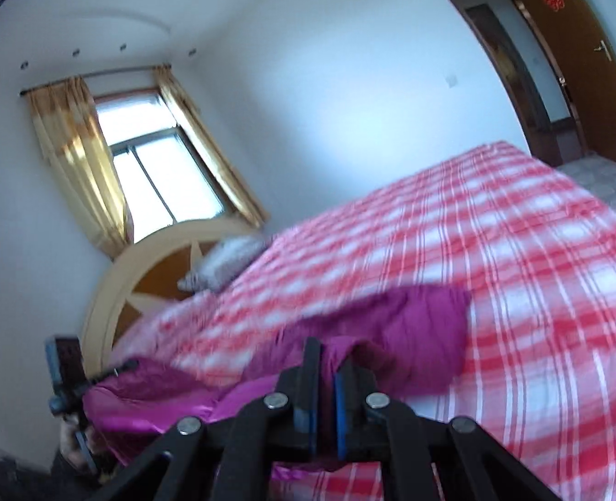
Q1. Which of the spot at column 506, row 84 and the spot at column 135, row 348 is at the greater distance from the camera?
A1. the spot at column 506, row 84

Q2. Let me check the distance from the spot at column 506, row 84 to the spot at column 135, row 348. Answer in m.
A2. 2.74 m

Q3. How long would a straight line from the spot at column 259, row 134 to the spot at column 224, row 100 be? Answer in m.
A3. 0.54 m

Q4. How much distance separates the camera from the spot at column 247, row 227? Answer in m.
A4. 2.18 m

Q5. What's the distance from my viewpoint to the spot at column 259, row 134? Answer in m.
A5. 2.45 m

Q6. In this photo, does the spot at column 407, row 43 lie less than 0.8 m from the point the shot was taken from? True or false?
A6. false

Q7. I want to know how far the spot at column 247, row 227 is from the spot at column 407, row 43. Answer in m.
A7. 1.95 m

